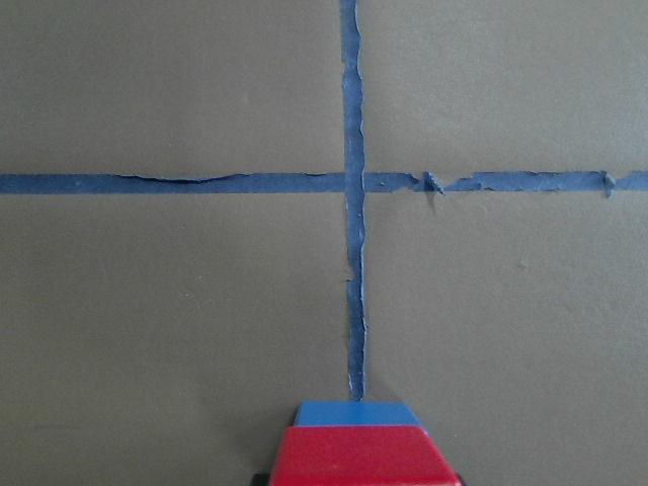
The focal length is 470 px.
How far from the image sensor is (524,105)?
238 millimetres

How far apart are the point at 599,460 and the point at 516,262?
3.91 inches

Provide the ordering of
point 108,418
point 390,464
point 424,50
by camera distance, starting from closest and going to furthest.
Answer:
1. point 390,464
2. point 108,418
3. point 424,50

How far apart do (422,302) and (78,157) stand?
0.601ft

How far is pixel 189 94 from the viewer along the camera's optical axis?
23.7cm

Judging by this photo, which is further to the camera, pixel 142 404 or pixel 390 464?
pixel 142 404

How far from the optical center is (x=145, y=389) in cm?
22.1

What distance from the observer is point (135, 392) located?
0.723 feet

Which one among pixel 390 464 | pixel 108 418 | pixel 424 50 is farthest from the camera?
pixel 424 50

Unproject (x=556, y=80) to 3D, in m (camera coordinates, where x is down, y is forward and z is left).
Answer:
(-0.084, 0.240, -0.118)

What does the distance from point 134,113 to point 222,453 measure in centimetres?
17.0

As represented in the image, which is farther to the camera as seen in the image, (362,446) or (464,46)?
(464,46)

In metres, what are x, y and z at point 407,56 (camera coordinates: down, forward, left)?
(-0.097, 0.241, -0.042)

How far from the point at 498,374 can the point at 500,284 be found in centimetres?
4.3

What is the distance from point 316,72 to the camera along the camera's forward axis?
0.784 feet

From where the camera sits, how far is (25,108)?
235 mm

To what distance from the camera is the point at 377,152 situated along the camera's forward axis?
0.235 metres

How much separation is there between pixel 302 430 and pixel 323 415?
1.40 inches

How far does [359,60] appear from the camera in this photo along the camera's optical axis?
240 millimetres

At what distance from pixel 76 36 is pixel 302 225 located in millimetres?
152

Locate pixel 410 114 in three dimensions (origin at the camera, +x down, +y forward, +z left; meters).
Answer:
(-0.066, 0.237, -0.043)

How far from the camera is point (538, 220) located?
0.232 meters

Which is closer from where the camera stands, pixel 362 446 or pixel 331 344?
pixel 362 446
